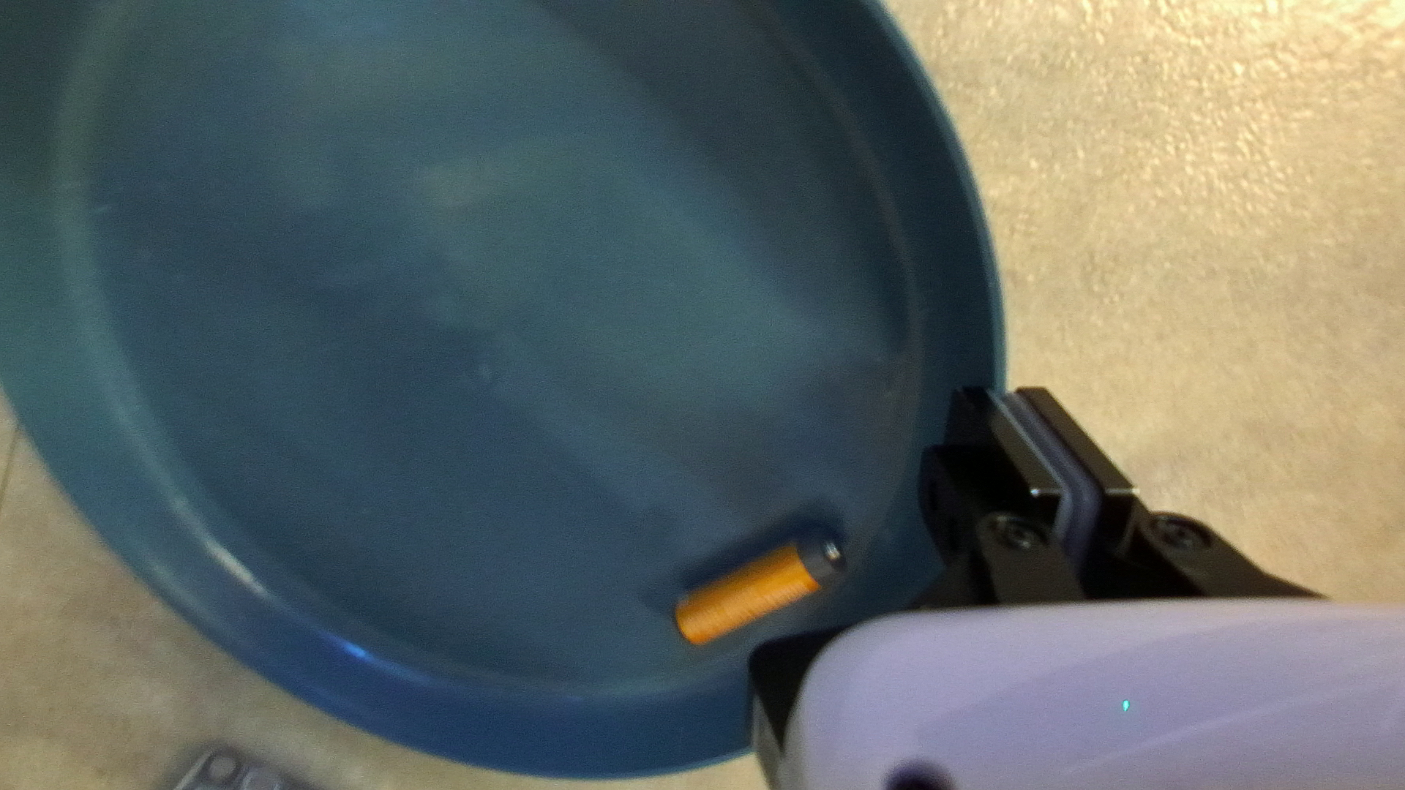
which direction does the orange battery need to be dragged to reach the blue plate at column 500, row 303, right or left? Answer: left
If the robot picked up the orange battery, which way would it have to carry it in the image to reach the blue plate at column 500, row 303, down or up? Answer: up
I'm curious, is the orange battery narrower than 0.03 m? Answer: yes
